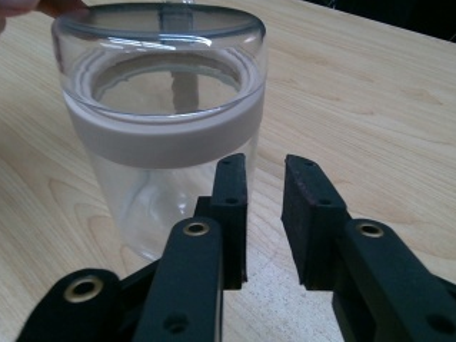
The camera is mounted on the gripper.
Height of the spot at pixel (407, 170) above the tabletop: 0mm
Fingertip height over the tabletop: 71mm
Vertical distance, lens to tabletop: 155mm
